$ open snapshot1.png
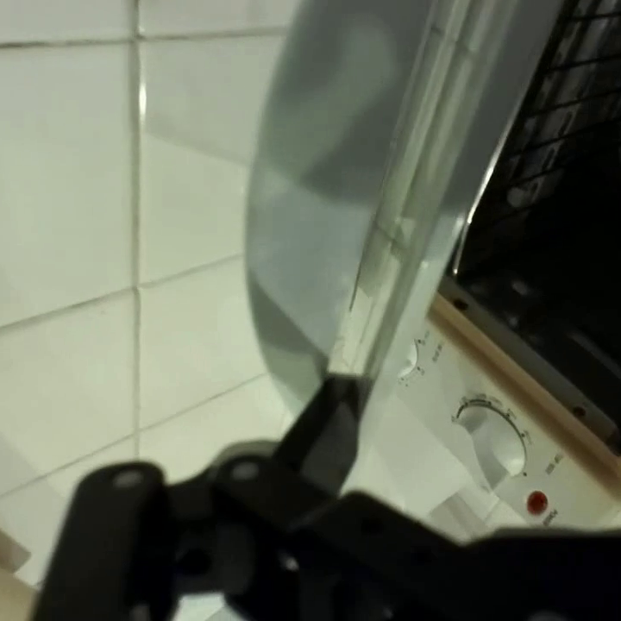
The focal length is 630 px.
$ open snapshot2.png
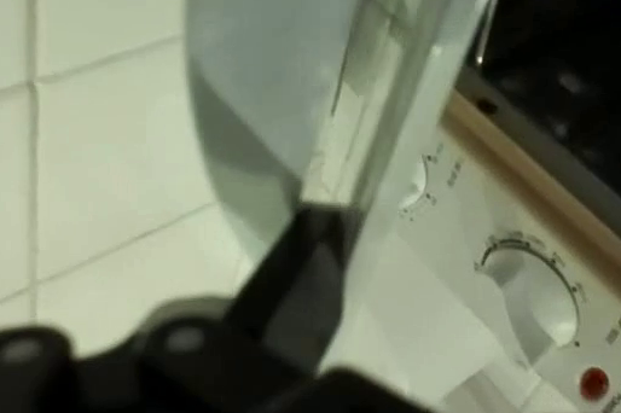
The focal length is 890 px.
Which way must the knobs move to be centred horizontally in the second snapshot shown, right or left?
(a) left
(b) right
a
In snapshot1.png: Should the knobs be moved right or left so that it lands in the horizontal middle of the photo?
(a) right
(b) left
b
